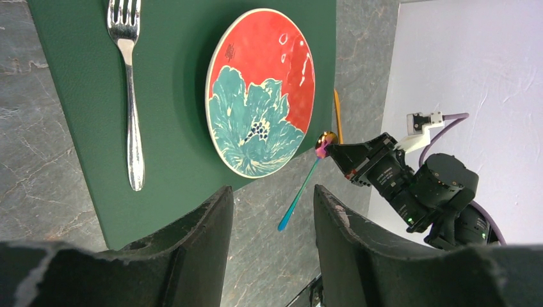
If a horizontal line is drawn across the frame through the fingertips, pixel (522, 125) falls above it.
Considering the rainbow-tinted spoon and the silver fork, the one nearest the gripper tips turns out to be the silver fork.
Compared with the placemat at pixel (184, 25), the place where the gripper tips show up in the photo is lower.
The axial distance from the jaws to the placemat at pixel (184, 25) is 7.8 in.
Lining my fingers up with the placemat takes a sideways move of 3.5 in left.
